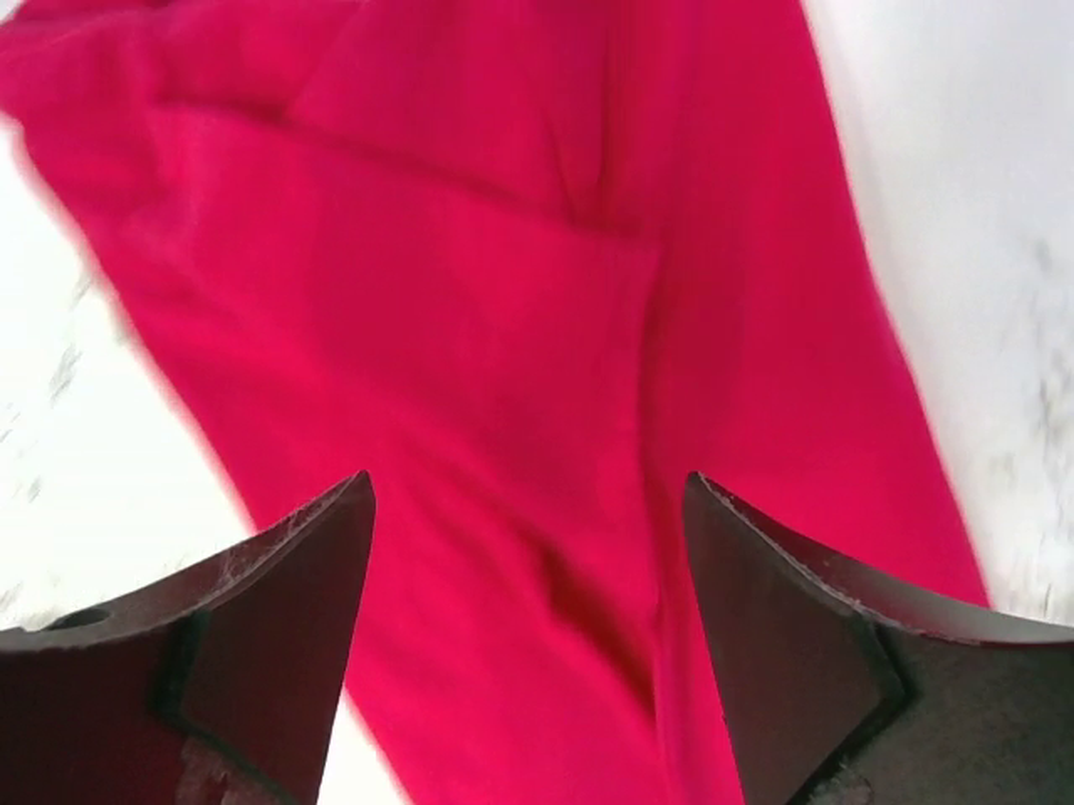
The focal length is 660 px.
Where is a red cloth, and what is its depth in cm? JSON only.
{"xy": [521, 259], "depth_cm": 20.6}
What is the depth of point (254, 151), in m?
0.210
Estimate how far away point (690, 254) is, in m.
0.201
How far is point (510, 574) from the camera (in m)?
0.227
